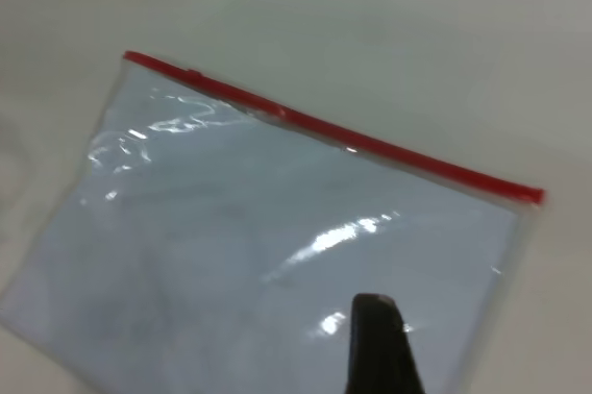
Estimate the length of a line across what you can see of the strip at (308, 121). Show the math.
Actual size ≈ 30.9 cm
Edges: (124, 58), (543, 201)
Size in pixels = sqrt((543 - 124)^2 + (201 - 58)^2) = 443 px
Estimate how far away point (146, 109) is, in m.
0.458
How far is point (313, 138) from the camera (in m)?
0.407
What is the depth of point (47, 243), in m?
0.437
